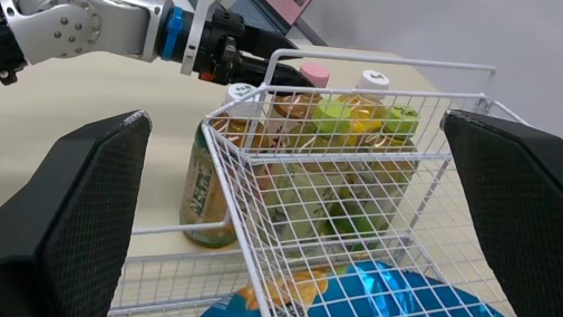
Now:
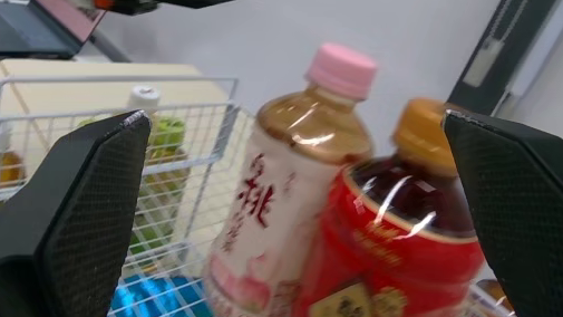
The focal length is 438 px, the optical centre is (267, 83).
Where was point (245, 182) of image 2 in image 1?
hidden
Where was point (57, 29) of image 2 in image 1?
[267, 13]
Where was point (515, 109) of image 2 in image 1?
out of view
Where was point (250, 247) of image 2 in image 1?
hidden
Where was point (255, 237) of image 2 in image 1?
hidden
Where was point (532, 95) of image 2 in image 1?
out of view
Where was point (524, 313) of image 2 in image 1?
on the gripper
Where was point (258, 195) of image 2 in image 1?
hidden
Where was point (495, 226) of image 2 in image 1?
on the gripper
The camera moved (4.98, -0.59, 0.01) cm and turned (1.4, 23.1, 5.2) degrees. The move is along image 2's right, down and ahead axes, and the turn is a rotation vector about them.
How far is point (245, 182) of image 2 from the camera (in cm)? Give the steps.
Match in image 1: hidden, so can't triangulate
Depth by eye ≈ 21.4 cm
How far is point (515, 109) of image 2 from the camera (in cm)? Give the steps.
Match in image 1: out of view, so can't triangulate
Depth by eye ≈ 65.7 cm
